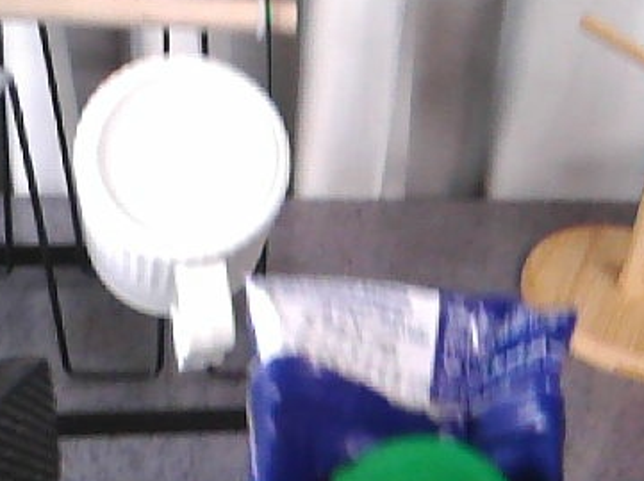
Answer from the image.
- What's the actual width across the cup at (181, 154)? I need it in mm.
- 68 millimeters
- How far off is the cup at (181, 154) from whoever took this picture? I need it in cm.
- Somewhere near 31.2 centimeters.
